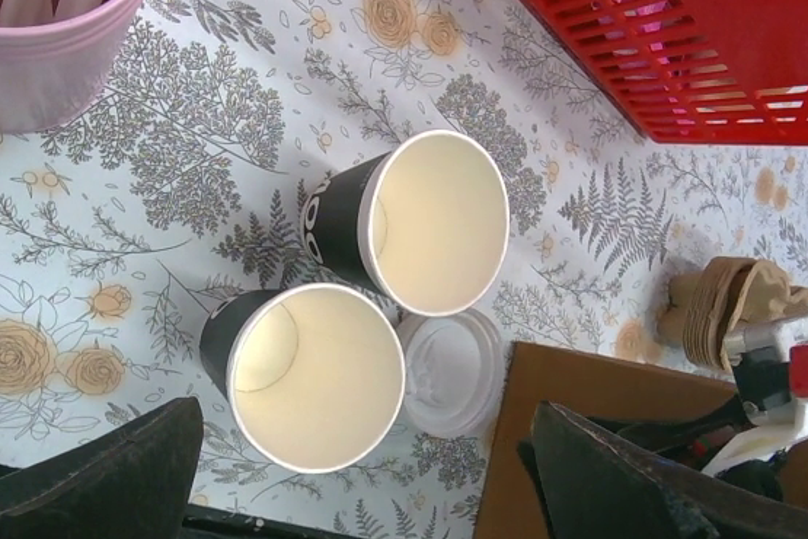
Along the gripper's pointing direction, how far is the fingertip plane from the pink cup in inches? Digits only.

3.9

Identify whether the white lid is left or right of the gripper in the image.

right

I need the approach-axis distance from the fingertips to the white lid. I need it in inches. Digits only.

7.0

How far apart sideways are the gripper tips and the pink cup, and in what direction in inches? Digits only. Positive means right.

-4.7

